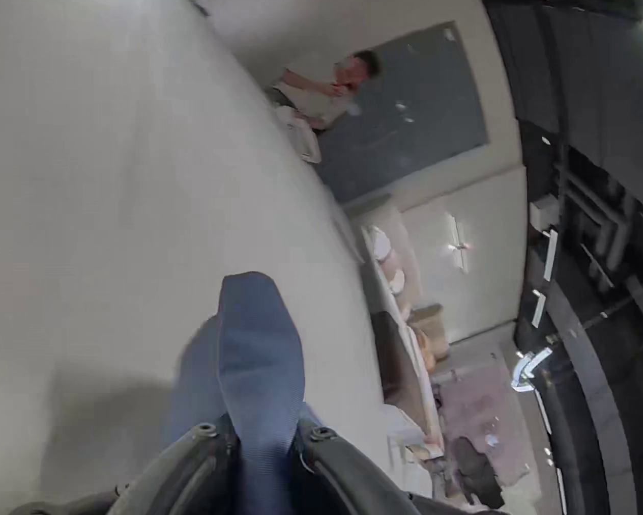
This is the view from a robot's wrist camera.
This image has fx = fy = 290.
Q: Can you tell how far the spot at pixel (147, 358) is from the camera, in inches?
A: Approximately 8.3 inches.
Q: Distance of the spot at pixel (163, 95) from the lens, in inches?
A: That's 15.9 inches.
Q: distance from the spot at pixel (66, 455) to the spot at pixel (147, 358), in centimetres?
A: My estimate is 11.4 centimetres.
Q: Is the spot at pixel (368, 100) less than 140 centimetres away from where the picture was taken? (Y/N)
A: N.
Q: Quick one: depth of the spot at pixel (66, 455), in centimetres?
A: Roughly 10.5 centimetres.
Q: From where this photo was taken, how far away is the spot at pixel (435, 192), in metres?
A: Roughly 3.365 metres.
